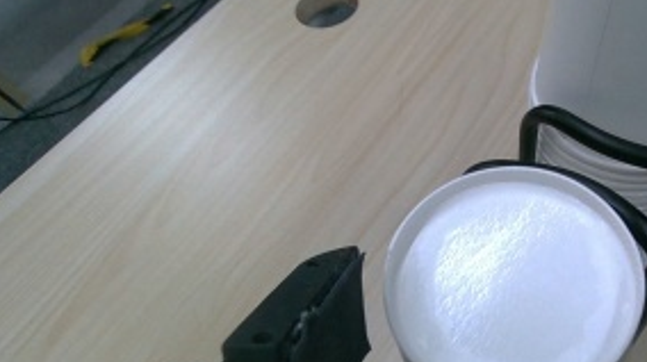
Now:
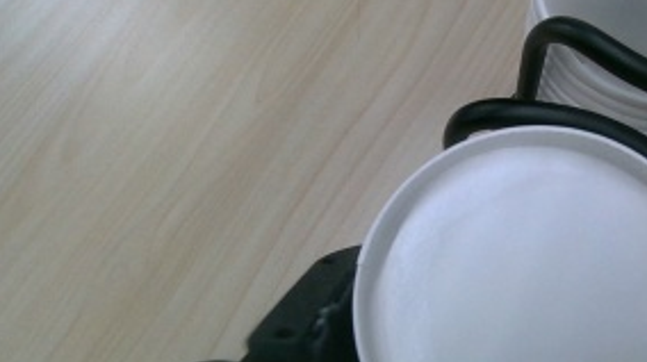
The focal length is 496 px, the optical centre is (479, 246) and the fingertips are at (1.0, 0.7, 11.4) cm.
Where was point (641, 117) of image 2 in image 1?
[613, 179]
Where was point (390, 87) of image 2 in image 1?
[423, 168]
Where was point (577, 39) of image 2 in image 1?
[556, 120]
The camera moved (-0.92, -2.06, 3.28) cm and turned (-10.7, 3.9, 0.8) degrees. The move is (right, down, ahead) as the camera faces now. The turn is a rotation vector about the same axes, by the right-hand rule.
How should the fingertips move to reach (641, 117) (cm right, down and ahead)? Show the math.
Match in image 1: (613, 179)
Lens distortion: small
Corrected for the turn = (613, 179) rotated by (10.7, -3.9, -0.8) degrees = (581, 81)
Shift in x = 581 - 641 = -60 px
Pixels from centre = 581 - 479 = 102 px
Depth = (focal length * move right - pixels from centre * move ahead) / shift = (496 * (-0.92) - 102 * 3.28) / (-60) = (-456.32 - 334.56) / (-60) = -790.88 / (-60) = 13.2 cm
Right of the camera = (x - centre x) * depth / focal length = (641 - 479) * 13.2 / 496 = 4.3 cm
Down from the camera = (y - centre y) * depth / focal length = (117 - 246) * 13.2 / 496 = -3.4 cm
From the fingertips = (right, down, depth) - fingertips = (4.3, -3.4, 13.2) - (1.0, 0.7, 11.4) = (3.3, -4.1, 1.8) cm
Would the fingertips close on that exact spot? no
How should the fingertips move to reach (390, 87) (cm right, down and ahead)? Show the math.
Match in image 1: (423, 168)
Lens distortion: small
Corrected for the turn = (423, 168) rotated by (10.7, -3.9, -0.8) degrees = (383, 69)
Shift in y = 69 - 87 = -18 px
Pixels from centre = 69 - 246 = -177 px
Depth = (focal length * move down - pixels from centre * move ahead) / shift = (496 * (-2.06) - (-177) * 3.28) / (-18) = (-1021.76 - (-580.56)) / (-18) = -441.2 / (-18) = 24.5 cm
Right of the camera = (x - centre x) * depth / focal length = (390 - 479) * 24.5 / 496 = -4.4 cm
Down from the camera = (y - centre y) * depth / focal length = (87 - 246) * 24.5 / 496 = -7.9 cm
From the fingertips = (right, down, depth) - fingertips = (-4.4, -7.9, 24.5) - (1.0, 0.7, 11.4) = (-5.4, -8.6, 13.1) cm
Would the fingertips close on that exact spot? no
